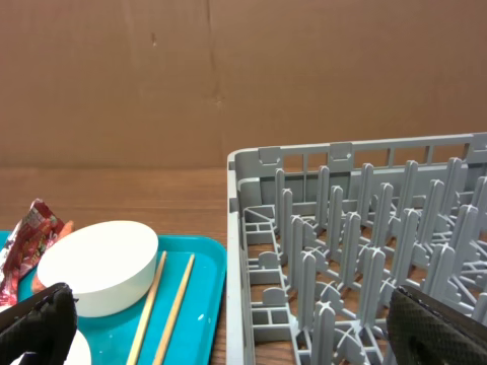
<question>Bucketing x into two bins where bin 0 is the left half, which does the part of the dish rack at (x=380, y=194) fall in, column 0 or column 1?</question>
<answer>Column 1</answer>
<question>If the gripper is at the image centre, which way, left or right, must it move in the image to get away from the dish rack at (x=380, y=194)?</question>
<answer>Left</answer>
